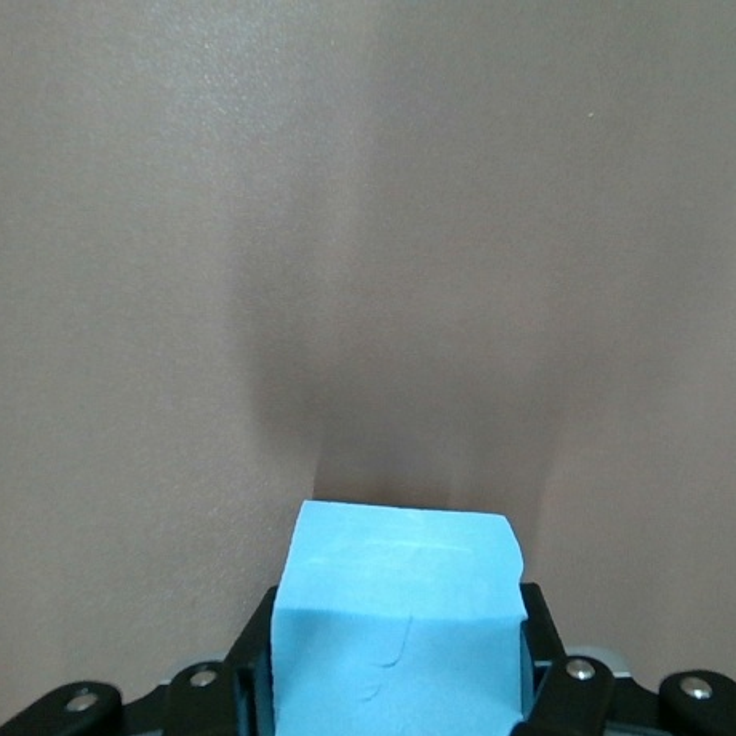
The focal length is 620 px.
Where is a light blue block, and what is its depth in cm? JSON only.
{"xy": [397, 616], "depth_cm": 12.5}
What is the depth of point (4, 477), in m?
0.178
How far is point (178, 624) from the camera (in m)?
0.193
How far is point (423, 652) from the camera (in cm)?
12.4
